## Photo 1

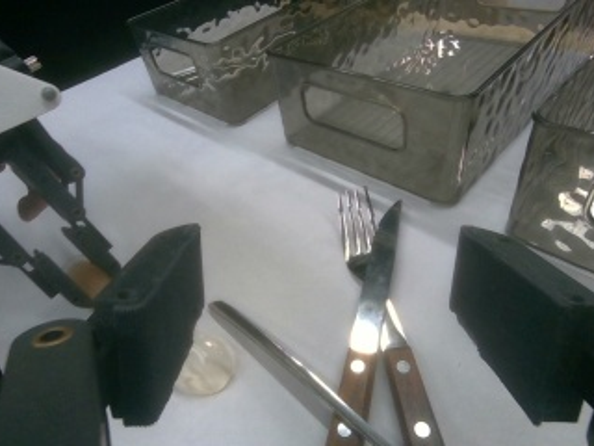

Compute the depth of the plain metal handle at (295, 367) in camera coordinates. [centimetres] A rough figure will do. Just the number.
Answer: 19
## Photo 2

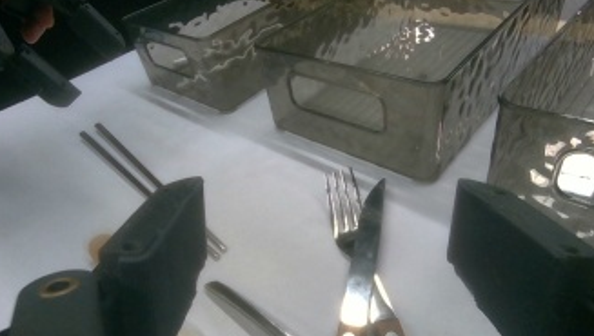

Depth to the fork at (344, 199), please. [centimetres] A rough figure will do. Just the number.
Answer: 27
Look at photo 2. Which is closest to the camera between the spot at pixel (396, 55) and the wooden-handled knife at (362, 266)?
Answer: wooden-handled knife at (362, 266)
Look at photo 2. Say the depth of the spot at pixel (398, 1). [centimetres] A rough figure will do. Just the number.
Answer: 44
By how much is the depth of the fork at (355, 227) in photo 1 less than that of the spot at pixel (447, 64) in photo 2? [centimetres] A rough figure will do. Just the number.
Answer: 13
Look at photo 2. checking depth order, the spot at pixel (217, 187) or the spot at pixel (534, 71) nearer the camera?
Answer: spot at pixel (534, 71)
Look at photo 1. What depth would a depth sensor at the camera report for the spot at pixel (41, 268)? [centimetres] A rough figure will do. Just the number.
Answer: 21
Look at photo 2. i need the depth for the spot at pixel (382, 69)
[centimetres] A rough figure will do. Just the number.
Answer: 40
